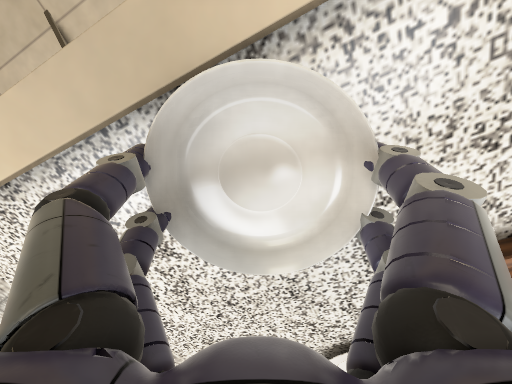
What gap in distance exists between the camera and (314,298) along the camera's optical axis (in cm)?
39.0

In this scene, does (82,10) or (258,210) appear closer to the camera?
(258,210)

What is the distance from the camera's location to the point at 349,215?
0.191 metres

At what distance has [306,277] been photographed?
1.194 feet

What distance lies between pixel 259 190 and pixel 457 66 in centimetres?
23.8

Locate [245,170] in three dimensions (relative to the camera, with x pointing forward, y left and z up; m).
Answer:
(0.210, 0.011, 0.023)

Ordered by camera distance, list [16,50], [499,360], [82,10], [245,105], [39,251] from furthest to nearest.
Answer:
[16,50]
[82,10]
[245,105]
[39,251]
[499,360]

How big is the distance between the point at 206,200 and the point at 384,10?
0.835ft

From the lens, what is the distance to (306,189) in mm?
213

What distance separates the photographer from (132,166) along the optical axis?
14.7 cm

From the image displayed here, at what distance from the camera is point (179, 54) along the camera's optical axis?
19.0 centimetres

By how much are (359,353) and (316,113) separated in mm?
161

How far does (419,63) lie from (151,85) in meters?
0.276

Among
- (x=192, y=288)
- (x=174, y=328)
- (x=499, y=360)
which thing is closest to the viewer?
(x=499, y=360)

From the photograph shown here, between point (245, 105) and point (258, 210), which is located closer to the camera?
point (245, 105)

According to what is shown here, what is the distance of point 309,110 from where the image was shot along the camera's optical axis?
0.169 metres

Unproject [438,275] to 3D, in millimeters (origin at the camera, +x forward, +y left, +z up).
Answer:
(56, -51, -23)

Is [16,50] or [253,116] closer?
[253,116]

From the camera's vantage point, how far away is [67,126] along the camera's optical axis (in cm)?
23.2

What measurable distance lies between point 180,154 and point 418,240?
0.187 m

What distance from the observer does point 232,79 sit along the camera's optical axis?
14.6cm

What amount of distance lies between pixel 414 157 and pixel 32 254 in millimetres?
195

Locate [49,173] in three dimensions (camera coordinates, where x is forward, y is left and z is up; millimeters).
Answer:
(299, 310, 28)
